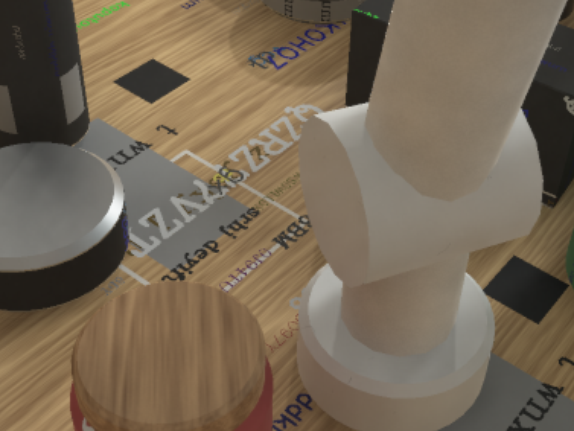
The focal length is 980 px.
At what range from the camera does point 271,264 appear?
47.8cm

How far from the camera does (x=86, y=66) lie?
59.2 cm

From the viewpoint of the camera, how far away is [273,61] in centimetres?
60.1

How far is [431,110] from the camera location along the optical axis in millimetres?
295

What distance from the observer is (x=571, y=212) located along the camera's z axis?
1.667 feet

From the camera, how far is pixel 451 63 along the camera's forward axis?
277 millimetres
